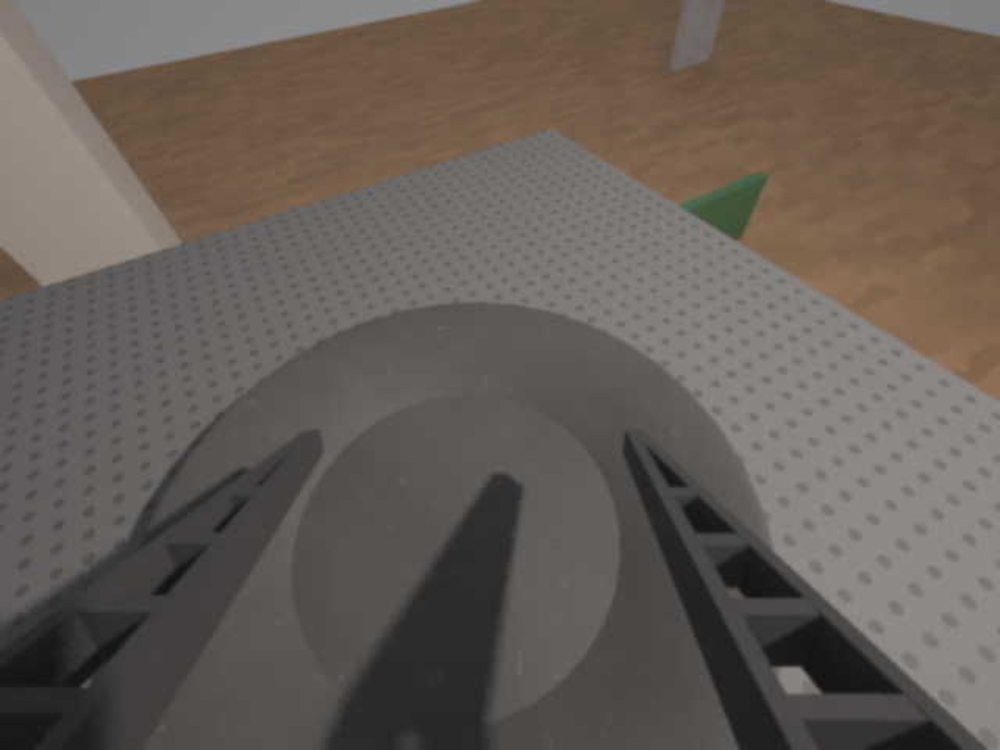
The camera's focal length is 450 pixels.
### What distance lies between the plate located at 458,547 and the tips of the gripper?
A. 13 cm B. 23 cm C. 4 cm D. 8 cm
C

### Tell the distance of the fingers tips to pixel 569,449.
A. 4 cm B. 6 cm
B

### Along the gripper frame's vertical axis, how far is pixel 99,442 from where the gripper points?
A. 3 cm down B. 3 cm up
A

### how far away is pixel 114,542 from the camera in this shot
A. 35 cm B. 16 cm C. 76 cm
B

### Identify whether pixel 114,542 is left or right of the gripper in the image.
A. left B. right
A

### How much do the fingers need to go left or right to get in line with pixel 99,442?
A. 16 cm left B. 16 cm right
A

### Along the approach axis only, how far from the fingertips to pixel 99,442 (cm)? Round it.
5 cm

